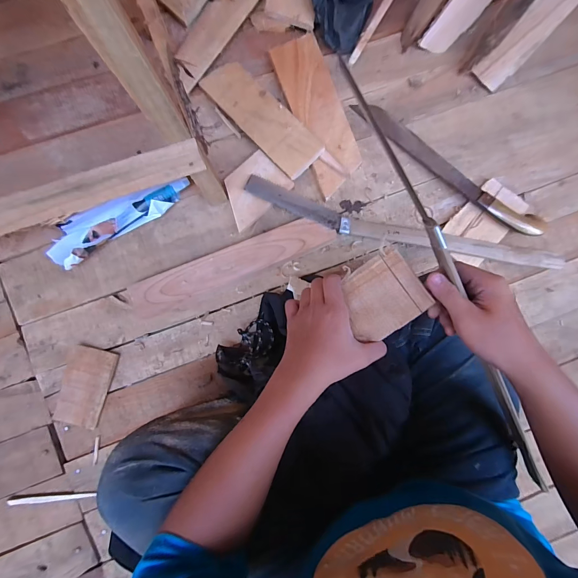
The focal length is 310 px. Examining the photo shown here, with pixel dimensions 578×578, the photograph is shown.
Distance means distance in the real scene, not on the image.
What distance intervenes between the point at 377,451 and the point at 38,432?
1.846ft

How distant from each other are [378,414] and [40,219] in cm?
50.4

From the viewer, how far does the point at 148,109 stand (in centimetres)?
34.6

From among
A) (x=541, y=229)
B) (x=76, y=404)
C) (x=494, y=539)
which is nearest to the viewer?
(x=494, y=539)

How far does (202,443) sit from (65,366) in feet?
1.119

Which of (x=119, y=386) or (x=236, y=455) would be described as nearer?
(x=236, y=455)

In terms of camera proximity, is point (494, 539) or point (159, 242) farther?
point (159, 242)

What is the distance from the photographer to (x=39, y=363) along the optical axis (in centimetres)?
54.9

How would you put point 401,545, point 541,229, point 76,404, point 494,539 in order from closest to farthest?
point 494,539 → point 401,545 → point 76,404 → point 541,229

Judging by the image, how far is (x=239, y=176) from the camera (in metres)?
0.587

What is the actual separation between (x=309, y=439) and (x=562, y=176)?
71.2 centimetres

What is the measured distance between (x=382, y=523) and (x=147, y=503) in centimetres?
25.6

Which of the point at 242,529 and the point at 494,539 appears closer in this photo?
the point at 494,539

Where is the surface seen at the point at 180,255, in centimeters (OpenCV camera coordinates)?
(-20.0, -6.1, 58.5)

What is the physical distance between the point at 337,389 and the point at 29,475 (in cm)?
54.8

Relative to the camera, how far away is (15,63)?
600mm

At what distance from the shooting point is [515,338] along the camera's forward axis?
0.278 meters

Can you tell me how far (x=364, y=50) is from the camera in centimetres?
63.5

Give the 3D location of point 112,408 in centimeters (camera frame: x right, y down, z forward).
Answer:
(-31.2, 21.4, 54.8)

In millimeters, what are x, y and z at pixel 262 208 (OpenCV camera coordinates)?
(-48, -147, 589)

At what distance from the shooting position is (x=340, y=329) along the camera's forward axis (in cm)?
34.3

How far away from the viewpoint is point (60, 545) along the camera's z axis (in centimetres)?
51.0

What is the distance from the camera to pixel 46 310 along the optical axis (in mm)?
557
